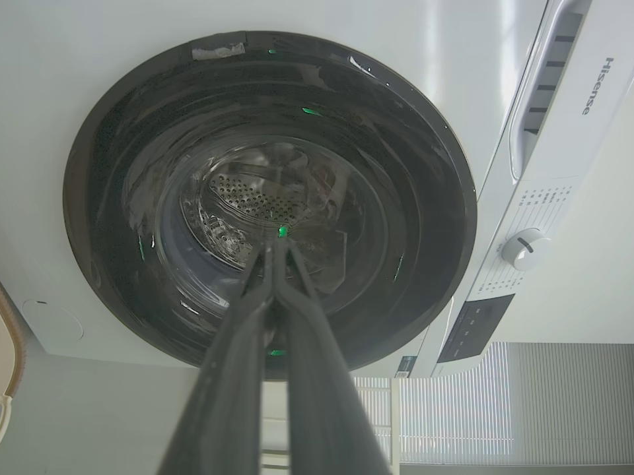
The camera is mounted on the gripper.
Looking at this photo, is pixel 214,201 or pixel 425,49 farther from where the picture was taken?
pixel 214,201
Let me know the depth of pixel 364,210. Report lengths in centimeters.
41.3 centimetres
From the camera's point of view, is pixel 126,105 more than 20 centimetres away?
yes
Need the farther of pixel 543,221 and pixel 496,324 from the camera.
pixel 496,324
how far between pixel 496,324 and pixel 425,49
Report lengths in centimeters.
49.0 centimetres
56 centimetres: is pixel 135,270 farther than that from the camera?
no
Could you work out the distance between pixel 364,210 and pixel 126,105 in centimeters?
29.3 centimetres
